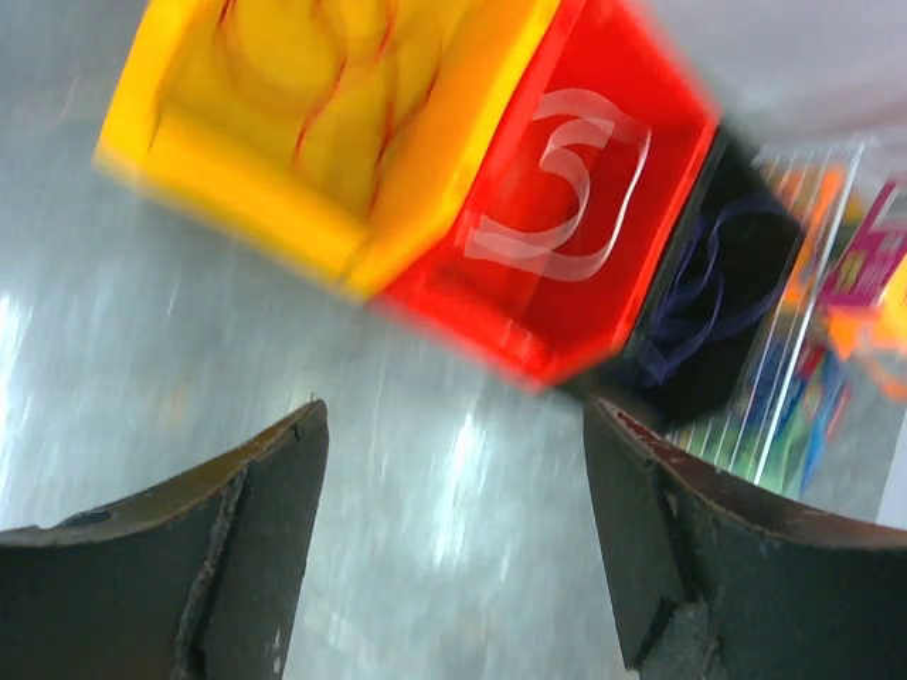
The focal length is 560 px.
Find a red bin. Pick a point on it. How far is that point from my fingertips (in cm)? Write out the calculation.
Where the fingertips would meet: pixel (453, 414), depth ≈ 14.9 cm
Red bin: pixel (536, 279), depth ≈ 34.6 cm
Ahead = object depth - fingertip depth = 34.6 - 14.9 = 19.7 cm
Right of the fingertips ≈ 4.8 cm
Down from the fingertips ≈ -5.8 cm
Straight-line distance = √(ahead² + right² + down²) = √(19.7² + 4.8² + (-5.8)²) = 21.1 cm
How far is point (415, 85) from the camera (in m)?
0.283
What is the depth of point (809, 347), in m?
0.419
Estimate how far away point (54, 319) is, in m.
0.223
